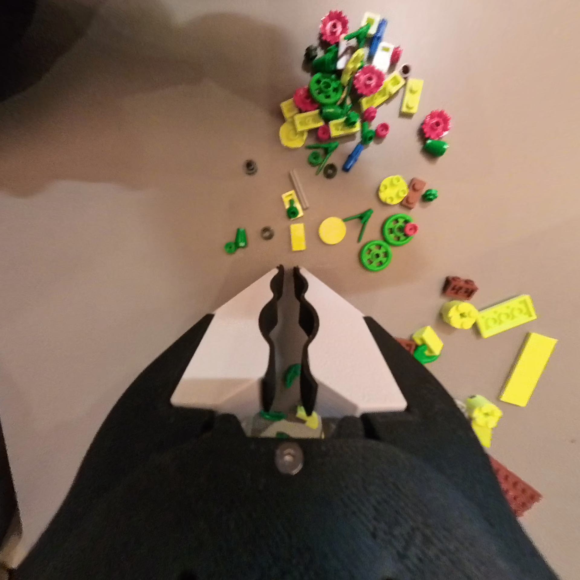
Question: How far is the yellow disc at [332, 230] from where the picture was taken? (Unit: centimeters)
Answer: about 14.8 cm

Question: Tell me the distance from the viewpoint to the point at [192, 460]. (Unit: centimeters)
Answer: about 4.9 cm

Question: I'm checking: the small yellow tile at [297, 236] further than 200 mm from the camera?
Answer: no

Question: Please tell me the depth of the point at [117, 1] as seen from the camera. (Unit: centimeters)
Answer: about 13.5 cm

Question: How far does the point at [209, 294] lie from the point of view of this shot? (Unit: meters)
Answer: about 0.160 m

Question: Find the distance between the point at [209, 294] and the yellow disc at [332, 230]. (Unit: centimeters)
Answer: about 8.9 cm

